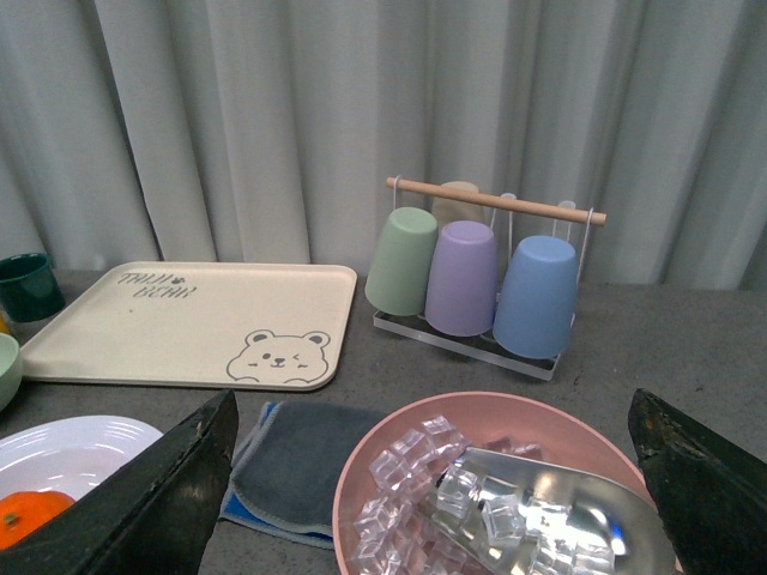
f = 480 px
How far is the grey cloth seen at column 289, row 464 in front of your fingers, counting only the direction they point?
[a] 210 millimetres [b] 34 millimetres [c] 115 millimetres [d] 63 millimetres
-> [a] 210 millimetres
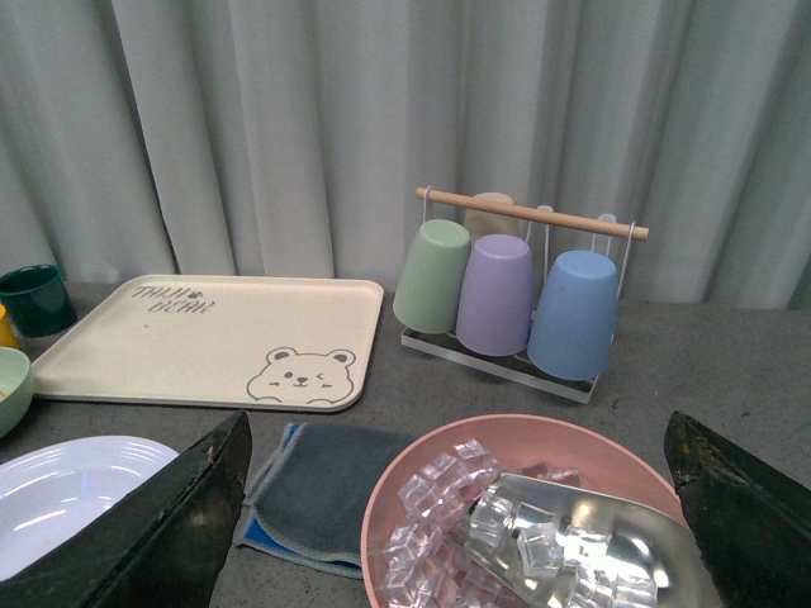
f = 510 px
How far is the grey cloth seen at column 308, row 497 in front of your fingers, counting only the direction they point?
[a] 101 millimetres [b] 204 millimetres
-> [b] 204 millimetres
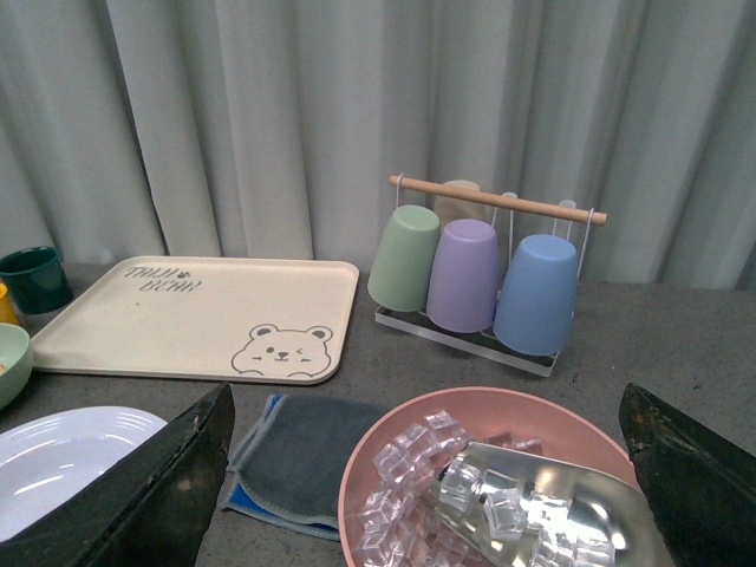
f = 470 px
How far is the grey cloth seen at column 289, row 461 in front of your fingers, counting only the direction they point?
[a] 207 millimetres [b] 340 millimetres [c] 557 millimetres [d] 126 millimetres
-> [a] 207 millimetres
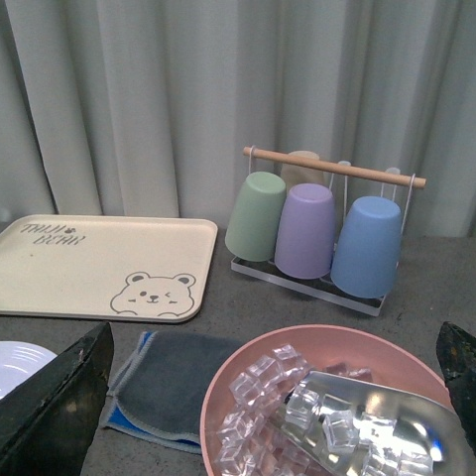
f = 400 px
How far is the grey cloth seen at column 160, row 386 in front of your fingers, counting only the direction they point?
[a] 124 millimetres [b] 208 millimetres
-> [b] 208 millimetres
